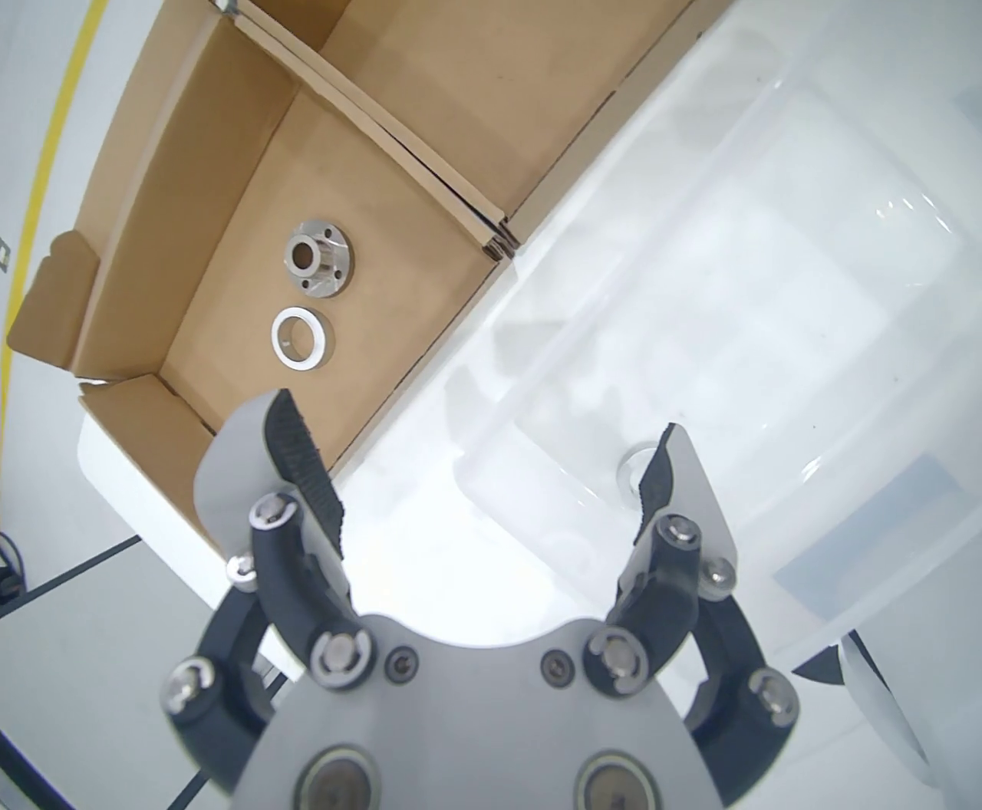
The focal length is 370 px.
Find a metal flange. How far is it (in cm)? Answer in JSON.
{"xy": [316, 256], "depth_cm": 25.3}
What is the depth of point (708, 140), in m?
0.20
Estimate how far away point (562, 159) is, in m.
0.17
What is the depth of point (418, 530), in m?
0.31
